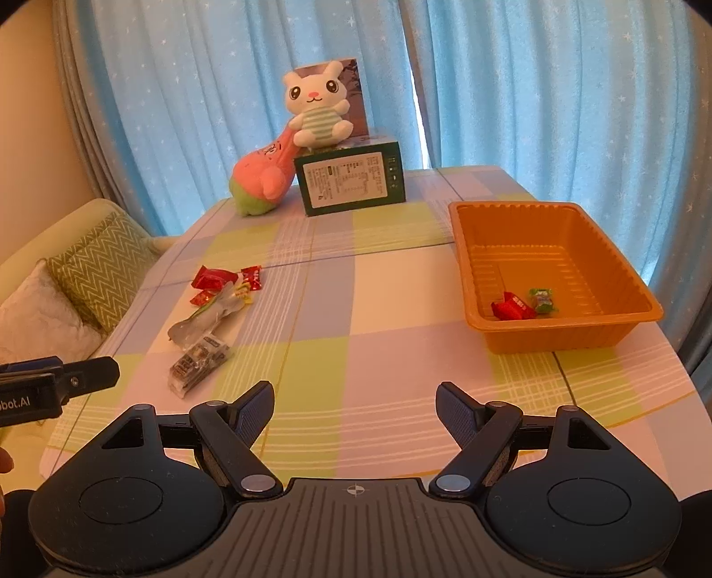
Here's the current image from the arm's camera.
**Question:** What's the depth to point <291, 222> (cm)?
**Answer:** about 65.3 cm

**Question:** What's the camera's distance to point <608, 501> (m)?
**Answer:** about 0.041 m

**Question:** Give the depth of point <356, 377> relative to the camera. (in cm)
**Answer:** about 33.3 cm

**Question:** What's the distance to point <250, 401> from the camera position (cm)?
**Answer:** about 10.4 cm

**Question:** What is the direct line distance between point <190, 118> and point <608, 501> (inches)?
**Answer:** about 52.5 in

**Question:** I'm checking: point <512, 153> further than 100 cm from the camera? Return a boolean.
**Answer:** false

